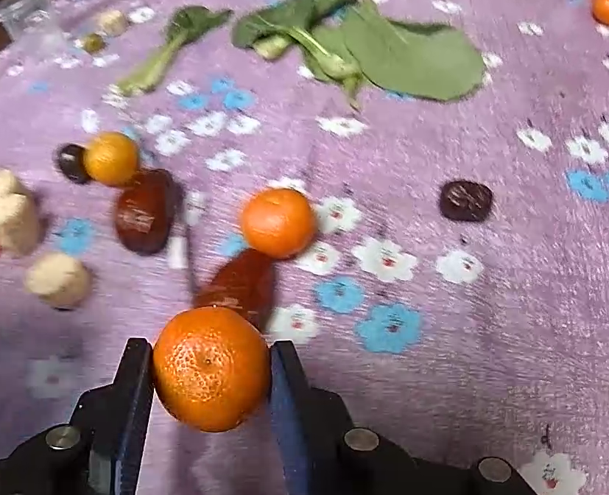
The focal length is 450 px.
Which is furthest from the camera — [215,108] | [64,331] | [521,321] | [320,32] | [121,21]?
[121,21]

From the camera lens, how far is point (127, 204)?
20.7 centimetres

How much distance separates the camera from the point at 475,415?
152 millimetres

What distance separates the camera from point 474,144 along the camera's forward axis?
0.240 metres

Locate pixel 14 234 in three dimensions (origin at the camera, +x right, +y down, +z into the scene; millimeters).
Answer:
(-162, -7, 217)

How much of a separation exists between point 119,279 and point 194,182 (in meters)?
0.070

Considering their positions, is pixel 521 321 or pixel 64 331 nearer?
pixel 521 321

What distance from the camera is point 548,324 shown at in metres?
0.169

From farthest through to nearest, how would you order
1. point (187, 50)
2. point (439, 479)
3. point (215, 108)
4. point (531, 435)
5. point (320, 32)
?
point (187, 50) > point (320, 32) > point (215, 108) > point (531, 435) > point (439, 479)

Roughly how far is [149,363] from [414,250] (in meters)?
0.133

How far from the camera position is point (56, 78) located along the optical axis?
37.9cm

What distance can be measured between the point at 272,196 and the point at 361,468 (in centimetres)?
13.9

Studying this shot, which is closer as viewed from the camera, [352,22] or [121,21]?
[352,22]

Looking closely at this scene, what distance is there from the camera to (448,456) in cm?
14.4

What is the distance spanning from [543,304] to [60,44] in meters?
0.527

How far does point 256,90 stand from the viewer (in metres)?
0.294

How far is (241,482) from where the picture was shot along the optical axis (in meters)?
0.145

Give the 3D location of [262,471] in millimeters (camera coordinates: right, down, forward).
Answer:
(-12, 80, 148)

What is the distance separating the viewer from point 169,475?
14.7cm

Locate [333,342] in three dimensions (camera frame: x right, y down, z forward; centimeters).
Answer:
(1.2, 3.7, 17.8)

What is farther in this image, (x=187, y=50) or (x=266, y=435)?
(x=187, y=50)

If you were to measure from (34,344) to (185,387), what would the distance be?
13.4 cm
